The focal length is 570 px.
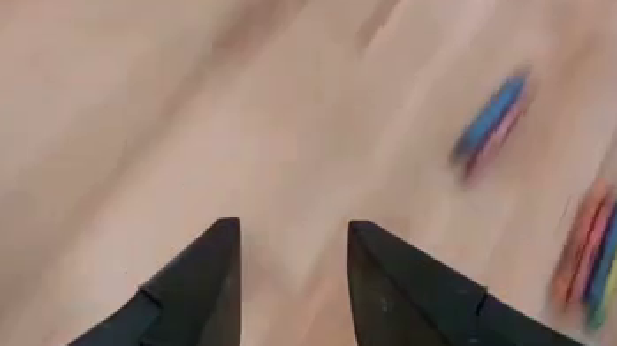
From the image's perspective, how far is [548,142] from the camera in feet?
1.273

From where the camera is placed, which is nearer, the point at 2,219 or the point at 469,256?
the point at 2,219

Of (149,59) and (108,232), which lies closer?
(108,232)

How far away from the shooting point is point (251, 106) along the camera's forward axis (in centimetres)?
28.5

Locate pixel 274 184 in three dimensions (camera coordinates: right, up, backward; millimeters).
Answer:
(-17, -5, -282)

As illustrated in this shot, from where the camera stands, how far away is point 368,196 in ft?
1.009

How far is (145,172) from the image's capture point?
0.251 metres

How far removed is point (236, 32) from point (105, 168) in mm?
100

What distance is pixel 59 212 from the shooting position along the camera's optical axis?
229 millimetres

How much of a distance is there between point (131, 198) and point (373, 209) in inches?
5.03

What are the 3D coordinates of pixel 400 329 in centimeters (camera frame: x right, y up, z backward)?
(1.2, -2.2, -8.2)

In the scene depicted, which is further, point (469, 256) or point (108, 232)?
point (469, 256)

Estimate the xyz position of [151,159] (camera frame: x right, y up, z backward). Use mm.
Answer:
(-71, 6, -253)

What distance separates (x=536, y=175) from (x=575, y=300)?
0.077m

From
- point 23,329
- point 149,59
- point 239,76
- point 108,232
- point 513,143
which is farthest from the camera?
point 513,143

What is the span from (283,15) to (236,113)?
67 millimetres

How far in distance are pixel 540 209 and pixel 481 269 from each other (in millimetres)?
65

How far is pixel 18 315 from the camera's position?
213 mm

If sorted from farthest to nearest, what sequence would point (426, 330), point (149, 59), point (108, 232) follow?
point (149, 59)
point (108, 232)
point (426, 330)

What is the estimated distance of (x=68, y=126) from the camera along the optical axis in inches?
9.35

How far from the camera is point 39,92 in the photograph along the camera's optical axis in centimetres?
23.5

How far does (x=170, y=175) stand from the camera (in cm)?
25.6

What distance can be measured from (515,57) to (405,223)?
154mm
